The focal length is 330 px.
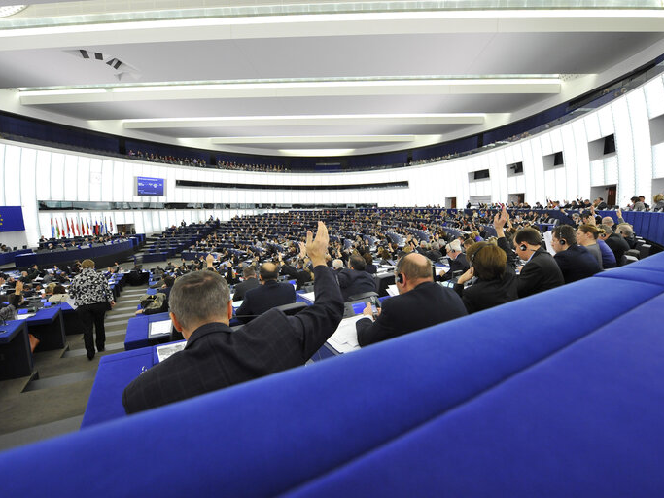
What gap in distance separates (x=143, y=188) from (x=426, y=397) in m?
31.8

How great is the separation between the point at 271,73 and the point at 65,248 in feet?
43.6

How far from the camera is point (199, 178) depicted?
3264 centimetres

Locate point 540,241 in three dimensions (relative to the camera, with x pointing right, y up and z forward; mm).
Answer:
(2328, 82, 3566)

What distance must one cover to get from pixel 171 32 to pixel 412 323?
587 inches

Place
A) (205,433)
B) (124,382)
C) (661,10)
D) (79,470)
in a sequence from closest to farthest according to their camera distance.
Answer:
(79,470) → (205,433) → (124,382) → (661,10)

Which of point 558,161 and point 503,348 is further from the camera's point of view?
point 558,161

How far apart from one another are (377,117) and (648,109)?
53.3 ft

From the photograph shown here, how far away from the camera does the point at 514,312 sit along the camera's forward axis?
948 mm

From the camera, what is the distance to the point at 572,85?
56.5 ft

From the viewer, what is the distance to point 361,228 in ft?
75.0

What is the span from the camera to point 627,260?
4.39 m

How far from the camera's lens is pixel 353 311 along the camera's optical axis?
10.3 ft

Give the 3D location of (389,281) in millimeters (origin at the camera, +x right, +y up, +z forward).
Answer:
(905, -506, 5086)

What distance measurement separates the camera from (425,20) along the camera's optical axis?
38.3 ft

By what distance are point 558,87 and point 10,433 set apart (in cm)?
2411

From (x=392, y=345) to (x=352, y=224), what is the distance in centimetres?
2590

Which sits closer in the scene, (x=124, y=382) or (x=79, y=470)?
(x=79, y=470)

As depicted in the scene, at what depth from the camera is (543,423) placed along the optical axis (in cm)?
49

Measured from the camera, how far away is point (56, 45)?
41.4ft

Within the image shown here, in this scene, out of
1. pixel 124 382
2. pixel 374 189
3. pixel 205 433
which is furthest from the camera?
pixel 374 189

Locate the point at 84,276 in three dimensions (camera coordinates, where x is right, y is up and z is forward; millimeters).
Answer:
(-4359, -489, 6053)

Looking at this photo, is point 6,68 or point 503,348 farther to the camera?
point 6,68
